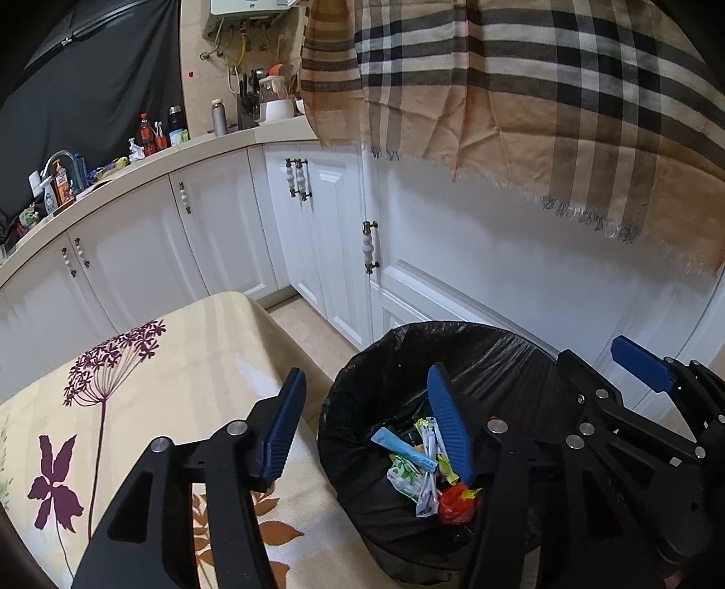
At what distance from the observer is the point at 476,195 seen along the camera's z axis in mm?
332

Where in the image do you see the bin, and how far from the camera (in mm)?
[453, 354], 329 mm

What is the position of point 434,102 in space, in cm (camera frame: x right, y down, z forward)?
(7.5, -22.5, 24.3)

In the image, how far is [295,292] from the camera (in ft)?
4.140

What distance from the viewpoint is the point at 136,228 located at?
0.671 m

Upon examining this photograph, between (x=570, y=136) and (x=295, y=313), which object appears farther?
(x=295, y=313)

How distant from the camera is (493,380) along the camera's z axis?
0.988ft

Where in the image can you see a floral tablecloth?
(150, 385)

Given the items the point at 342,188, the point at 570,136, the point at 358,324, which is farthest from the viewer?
the point at 358,324

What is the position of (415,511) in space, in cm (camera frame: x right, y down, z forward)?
(5.2, 22.0, 23.1)

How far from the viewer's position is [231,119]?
1054 millimetres

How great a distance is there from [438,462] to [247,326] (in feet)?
0.870

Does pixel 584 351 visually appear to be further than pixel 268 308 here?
No

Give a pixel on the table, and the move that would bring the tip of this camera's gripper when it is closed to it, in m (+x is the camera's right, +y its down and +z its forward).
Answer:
[181,363], offset (-0.158, 0.016, 0.066)

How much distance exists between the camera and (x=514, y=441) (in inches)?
2.68

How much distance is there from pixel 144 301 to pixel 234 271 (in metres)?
0.395

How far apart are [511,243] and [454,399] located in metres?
0.298

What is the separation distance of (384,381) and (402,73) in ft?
1.264

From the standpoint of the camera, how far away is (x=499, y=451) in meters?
0.066

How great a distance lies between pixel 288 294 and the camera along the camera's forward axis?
1.246 metres
